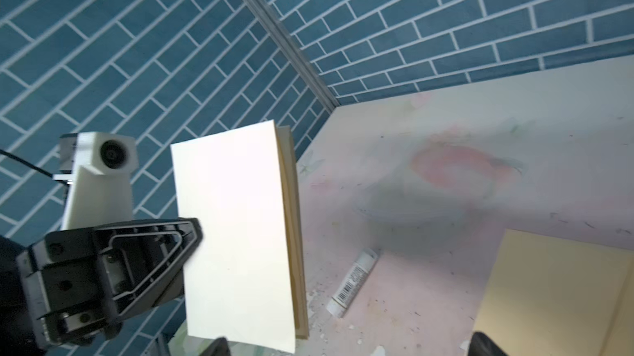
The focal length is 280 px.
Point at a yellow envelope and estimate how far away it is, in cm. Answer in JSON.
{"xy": [542, 317], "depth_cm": 25.5}
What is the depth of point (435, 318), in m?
0.31
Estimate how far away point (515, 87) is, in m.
0.45
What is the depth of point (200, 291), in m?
0.20
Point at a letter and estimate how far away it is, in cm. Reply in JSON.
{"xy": [235, 231], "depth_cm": 18.3}
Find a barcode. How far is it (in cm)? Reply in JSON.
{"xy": [354, 282], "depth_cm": 38.4}
